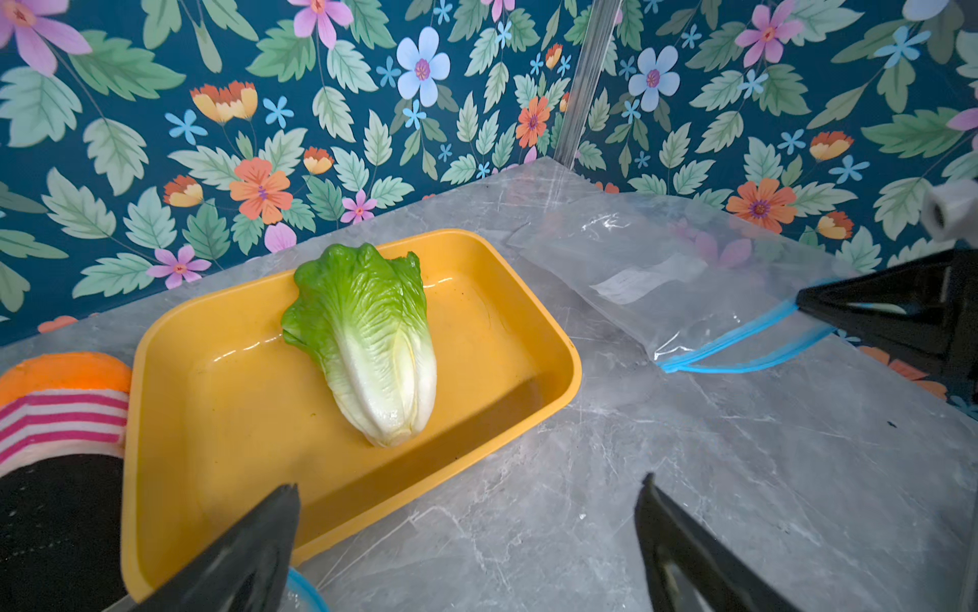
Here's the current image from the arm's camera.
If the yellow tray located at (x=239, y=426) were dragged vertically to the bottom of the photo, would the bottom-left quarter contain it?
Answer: yes
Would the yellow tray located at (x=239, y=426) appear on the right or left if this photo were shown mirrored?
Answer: right
